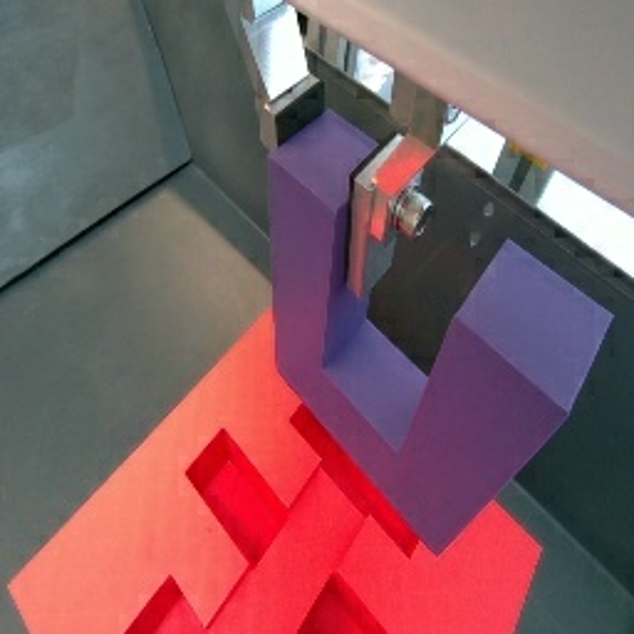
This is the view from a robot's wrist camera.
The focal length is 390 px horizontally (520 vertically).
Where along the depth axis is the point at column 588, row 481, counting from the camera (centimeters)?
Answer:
About 28.8 cm from the camera.
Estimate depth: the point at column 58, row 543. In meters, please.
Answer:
The depth is 0.226 m.
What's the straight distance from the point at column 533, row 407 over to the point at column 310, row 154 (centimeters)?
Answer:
They're about 8.7 cm apart.
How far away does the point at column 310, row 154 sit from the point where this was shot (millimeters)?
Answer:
Close to 130 mm.
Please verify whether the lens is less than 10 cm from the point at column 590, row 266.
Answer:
no
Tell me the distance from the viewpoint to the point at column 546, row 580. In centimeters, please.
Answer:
The camera is 29.0 cm from the point at column 546, row 580.
